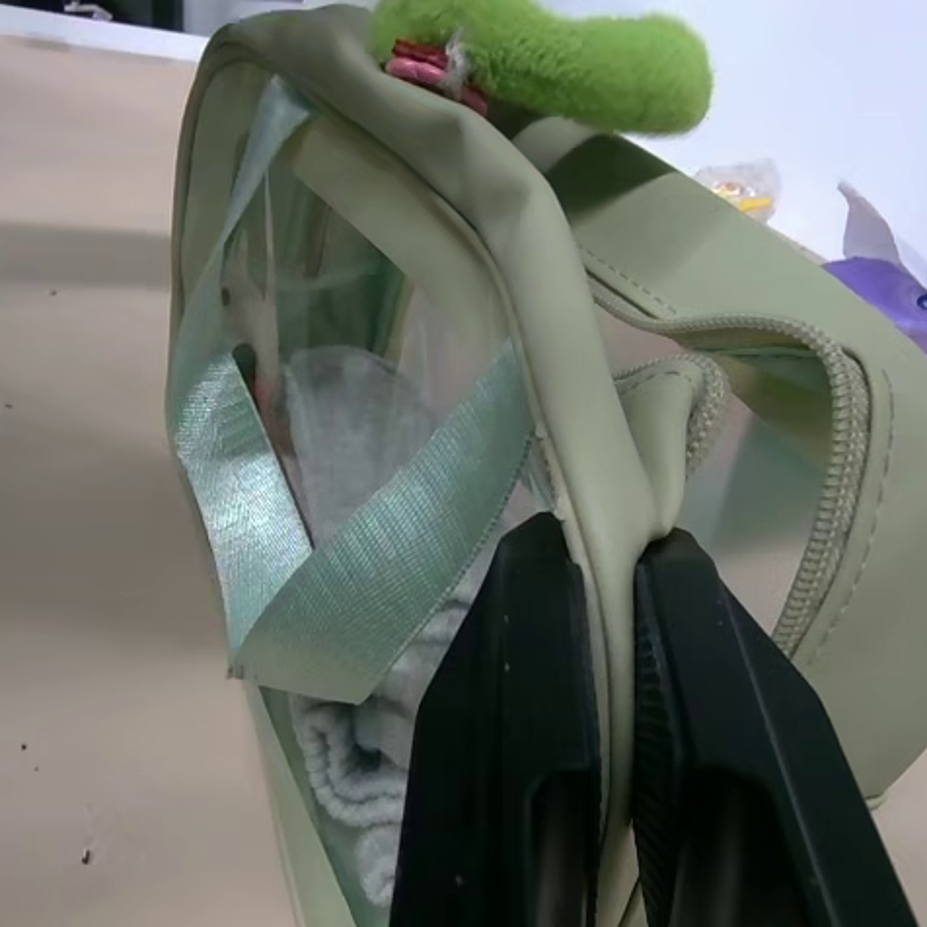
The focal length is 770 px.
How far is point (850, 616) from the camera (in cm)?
9.4
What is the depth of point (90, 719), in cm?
19.9
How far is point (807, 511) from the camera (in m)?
0.095
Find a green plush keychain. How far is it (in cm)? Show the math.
Pixel: (618, 74)
Edge pixels: (374, 31), (711, 85)
Span in the image = sqrt((711 - 374)^2 + (85 - 31)^2) = 341 px
Physical span: about 6.4 cm
Depth = focal length * physical span / span in the image = 770 * 6.4 / 341 = 14.5 cm
